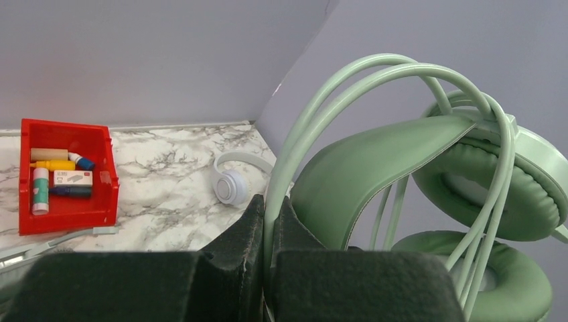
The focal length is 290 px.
The longest visible dimension of the red plastic bin is 18 centimetres.
The range from the camera to the red plastic bin is 44 centimetres.
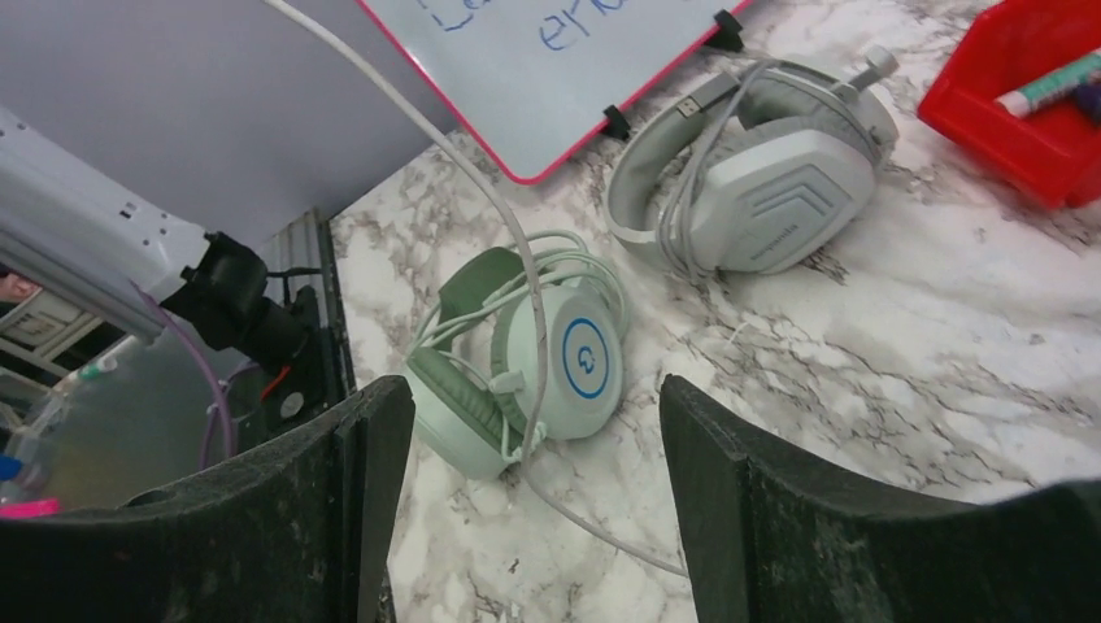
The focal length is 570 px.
The longest visible dimension of the grey-white headphones is 21 centimetres.
The range from the camera to the grey-white headphones is 34 centimetres.
